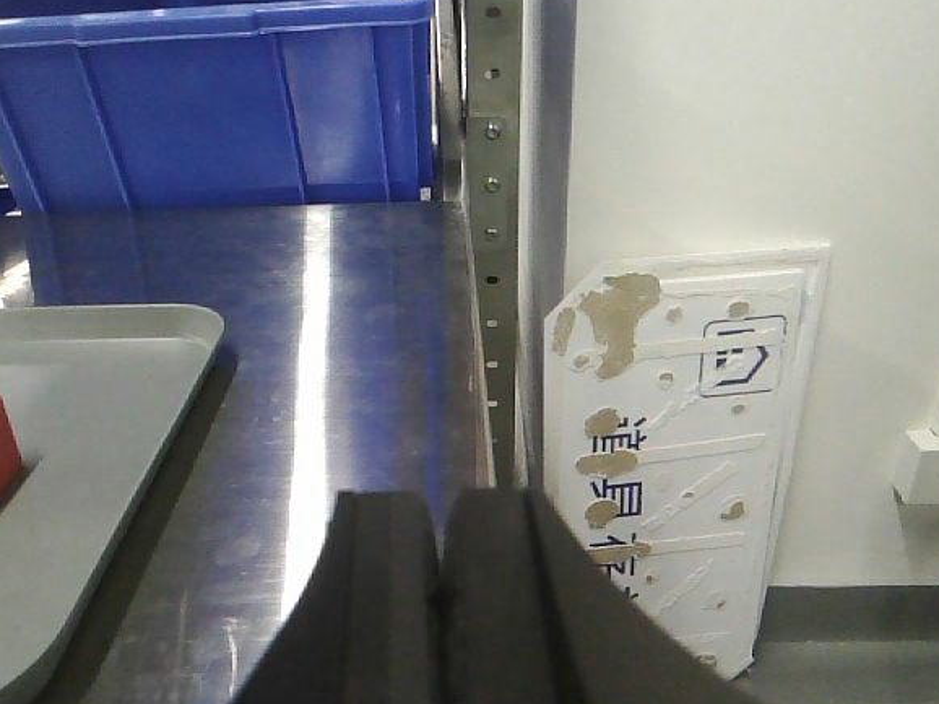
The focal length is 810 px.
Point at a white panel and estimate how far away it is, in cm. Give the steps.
Location: (683, 451)
Endpoints: (542, 414), (791, 463)
Size in the image = √((791 − 542)² + (463 − 414)²) = 254 px
True size ≈ 30.1 cm
Distance from the camera = focal length × true size / size in the image = 810 × 30.1 / 254 = 96.0 cm
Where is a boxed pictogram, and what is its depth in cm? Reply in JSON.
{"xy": [736, 358], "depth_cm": 87.7}
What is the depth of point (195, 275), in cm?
49.8
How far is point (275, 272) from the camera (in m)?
0.50
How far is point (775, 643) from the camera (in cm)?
108.9
